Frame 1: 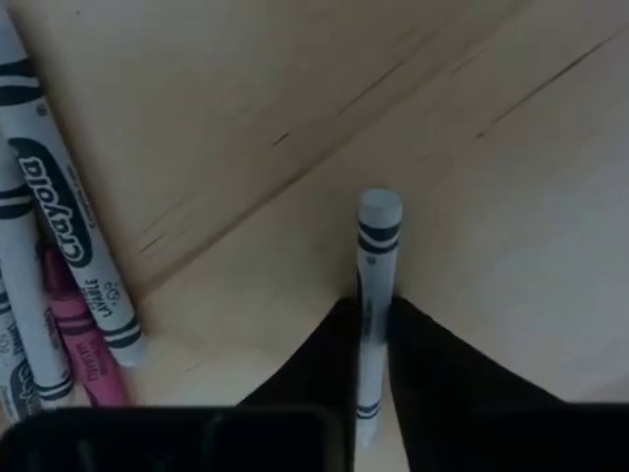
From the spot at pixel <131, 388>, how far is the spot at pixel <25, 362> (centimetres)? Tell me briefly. I get 2.9 cm.
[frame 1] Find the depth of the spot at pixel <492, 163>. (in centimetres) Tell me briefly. I'd say 8.5 cm.
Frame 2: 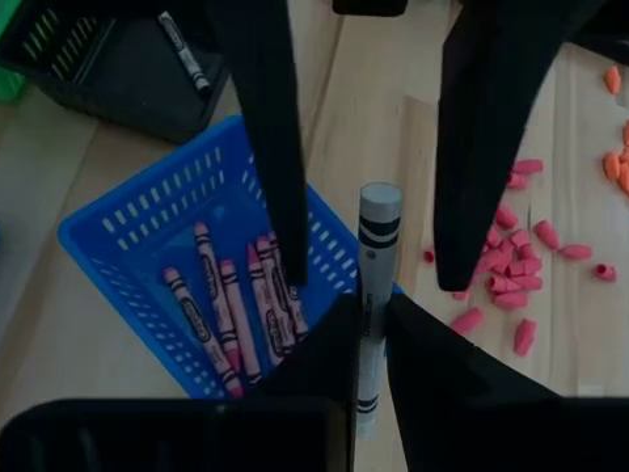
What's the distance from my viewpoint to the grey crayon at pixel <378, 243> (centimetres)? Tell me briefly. Around 9.0 cm.
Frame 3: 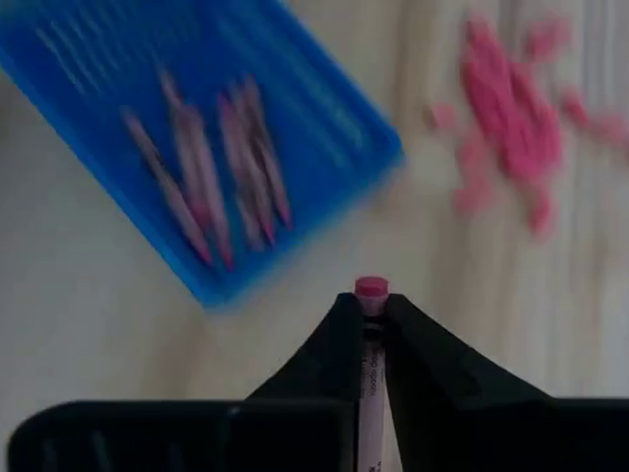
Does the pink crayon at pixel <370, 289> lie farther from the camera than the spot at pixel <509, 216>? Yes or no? No
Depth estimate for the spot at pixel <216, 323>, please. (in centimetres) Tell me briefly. Its depth is about 21.9 cm.
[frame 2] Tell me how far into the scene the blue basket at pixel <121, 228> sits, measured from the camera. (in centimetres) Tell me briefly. I'd say 23.4 cm.
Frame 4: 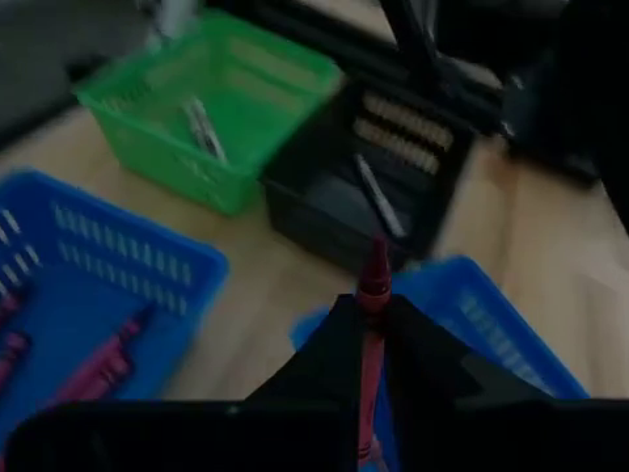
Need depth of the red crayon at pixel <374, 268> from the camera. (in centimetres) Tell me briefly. The depth is 10.0 cm.
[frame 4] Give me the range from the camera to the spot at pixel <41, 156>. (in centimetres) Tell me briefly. 28.6 cm or so.
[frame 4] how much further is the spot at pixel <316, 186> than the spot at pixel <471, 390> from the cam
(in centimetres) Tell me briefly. By about 26.5 cm.
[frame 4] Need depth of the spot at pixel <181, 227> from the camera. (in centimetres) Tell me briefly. Close to 27.5 cm.
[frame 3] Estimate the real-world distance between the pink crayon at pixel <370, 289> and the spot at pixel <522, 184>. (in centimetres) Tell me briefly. approx 20.7 cm
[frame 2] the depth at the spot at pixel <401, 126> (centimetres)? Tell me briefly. The spot at pixel <401, 126> sits about 33.5 cm away.
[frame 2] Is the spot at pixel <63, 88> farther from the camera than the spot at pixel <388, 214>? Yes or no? Yes
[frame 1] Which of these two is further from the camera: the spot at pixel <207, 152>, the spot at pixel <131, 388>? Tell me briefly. The spot at pixel <131, 388> is the farther one.
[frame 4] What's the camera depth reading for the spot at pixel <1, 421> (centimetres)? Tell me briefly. Approximately 18.6 cm.
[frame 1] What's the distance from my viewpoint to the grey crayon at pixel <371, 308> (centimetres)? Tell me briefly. It's roughly 10.4 cm from the lens.
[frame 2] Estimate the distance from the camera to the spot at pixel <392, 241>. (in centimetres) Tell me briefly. That's 9.1 cm.
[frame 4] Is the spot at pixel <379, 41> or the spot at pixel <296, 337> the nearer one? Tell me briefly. Going with the spot at pixel <296, 337>.
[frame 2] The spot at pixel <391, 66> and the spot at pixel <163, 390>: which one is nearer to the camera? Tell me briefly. Pretty sure it's the spot at pixel <163, 390>.
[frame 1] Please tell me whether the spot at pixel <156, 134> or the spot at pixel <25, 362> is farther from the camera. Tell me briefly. The spot at pixel <25, 362>, by depth.
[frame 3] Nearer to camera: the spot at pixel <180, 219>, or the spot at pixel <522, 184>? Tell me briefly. The spot at pixel <180, 219>, I think.
